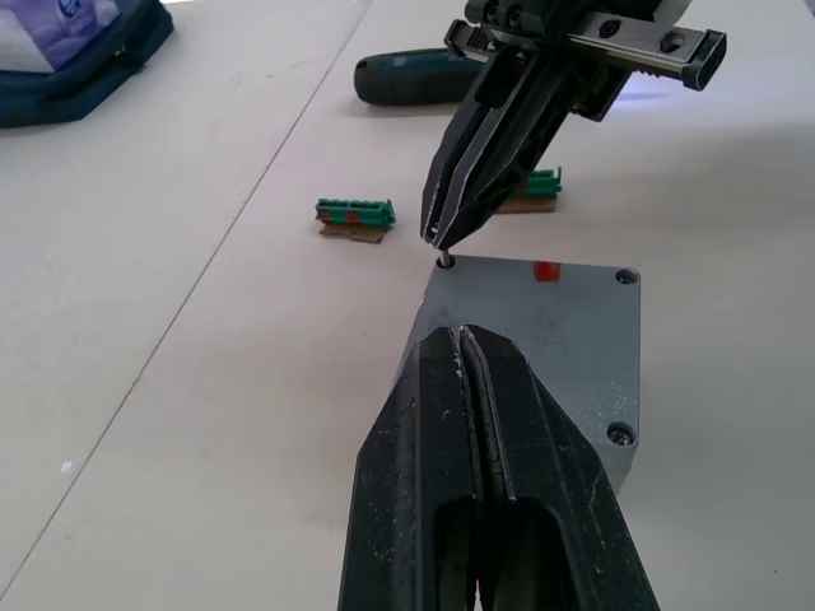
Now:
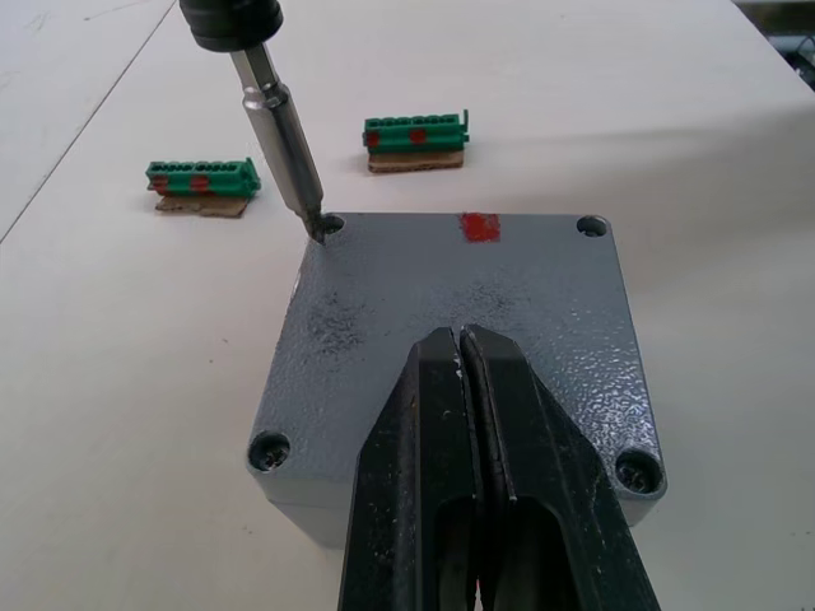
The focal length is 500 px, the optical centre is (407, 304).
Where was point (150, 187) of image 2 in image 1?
[317, 217]
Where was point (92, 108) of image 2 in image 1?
[274, 151]
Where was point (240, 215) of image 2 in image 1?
[378, 242]
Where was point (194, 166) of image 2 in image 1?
[349, 203]
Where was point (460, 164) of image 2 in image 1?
[552, 209]
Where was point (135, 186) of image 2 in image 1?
[306, 216]
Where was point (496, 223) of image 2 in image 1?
[558, 270]
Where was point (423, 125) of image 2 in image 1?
[525, 178]
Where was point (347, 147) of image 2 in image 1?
hidden
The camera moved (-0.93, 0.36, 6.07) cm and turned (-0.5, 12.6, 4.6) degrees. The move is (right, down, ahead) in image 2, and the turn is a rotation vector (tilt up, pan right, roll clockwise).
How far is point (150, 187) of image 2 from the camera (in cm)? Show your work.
Same point in image 1: (317, 217)
Lens distortion: small
With the camera's turn undone = (317, 217) rotated by (0.5, -12.6, -4.6) degrees = (189, 219)
Disparity in x = 189 − 150 = 39 px
Pixels from centre = 189 − 407 = -218 px
Depth = (focal length × move right − pixels from centre × move ahead) ÷ disparity = (500 × (-0.93) − (-218) × 6.07) ÷ 39 = (-465 − (-1323.26)) ÷ 39 = 858.26 ÷ 39 = 22.0 cm
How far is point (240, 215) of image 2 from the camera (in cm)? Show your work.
Same point in image 1: (378, 242)
Lens distortion: small
With the camera's turn undone = (378, 242) rotated by (0.5, -12.6, -4.6) degrees = (259, 242)
Disparity in y = 242 − 215 = 27 px
Pixels from centre = 242 − 304 = -62 px
Depth = (focal length × move down − pixels from centre × move ahead) ÷ disparity = (500 × 0.36 − (-62) × 6.07) ÷ 27 = (180 − (-376.34)) ÷ 27 = 556.34 ÷ 27 = 20.6 cm
